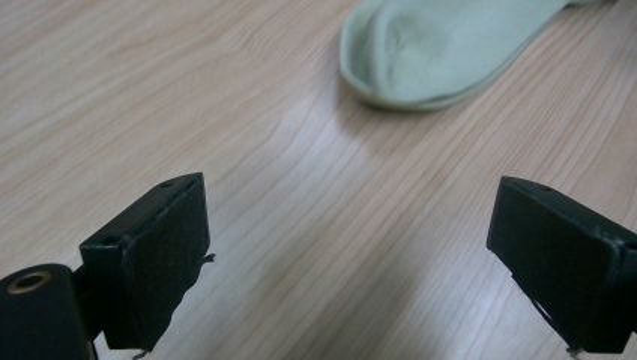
Between the surface at (190,324) and the surface at (601,308), the object deeper in the scene is the surface at (190,324).
Taking depth into account, the surface at (541,195) and the surface at (601,308) are 27 millimeters apart.
The distance from the camera to the surface at (541,195) is 79 millimeters.
The camera depth at the surface at (153,93) is 163 millimeters.
Of the pair the surface at (544,332) and the surface at (181,173), the one farther out is the surface at (181,173).
